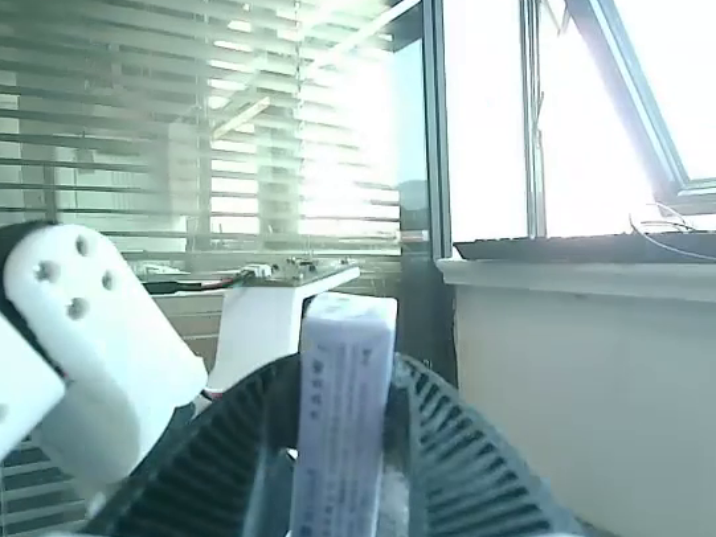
How far off is the eraser at column 340, row 441 from whoever took this picture?
0.117 m
Of the point at column 494, row 204 and the point at column 683, row 240, which sits deeper in the scene?
The point at column 494, row 204
The point at column 4, row 196 to the eraser at column 340, row 441, how far?
0.591 m
how far away is the point at column 519, row 377 from the camera in this shot
0.693 m
Is the point at column 4, row 196 out past 0.5 m from the camera? Reply YES or NO.
YES
